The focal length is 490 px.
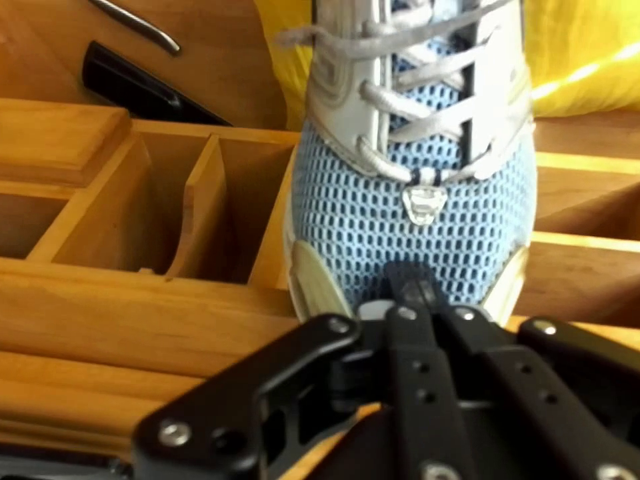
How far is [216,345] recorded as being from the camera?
0.21 meters

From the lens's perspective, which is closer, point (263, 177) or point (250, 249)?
point (263, 177)

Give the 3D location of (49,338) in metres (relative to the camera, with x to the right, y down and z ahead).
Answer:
(-0.125, 0.045, 0.225)

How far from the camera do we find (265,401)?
9.5cm

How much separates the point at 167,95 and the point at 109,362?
38.5cm

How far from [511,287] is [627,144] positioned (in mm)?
460

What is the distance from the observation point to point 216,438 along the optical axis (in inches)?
3.36

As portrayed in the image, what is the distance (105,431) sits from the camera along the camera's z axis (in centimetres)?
19.4

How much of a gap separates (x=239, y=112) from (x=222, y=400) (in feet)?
1.66

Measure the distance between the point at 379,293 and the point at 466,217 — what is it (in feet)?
0.13

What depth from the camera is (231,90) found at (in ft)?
1.78

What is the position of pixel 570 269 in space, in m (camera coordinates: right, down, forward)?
(0.169, 0.020, 0.332)

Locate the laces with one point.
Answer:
[395, 100]

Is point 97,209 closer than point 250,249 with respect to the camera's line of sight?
Yes

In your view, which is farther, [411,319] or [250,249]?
[250,249]

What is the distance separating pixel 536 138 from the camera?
1.753 feet

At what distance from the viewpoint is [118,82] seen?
1.741 feet

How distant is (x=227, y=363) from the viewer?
218mm
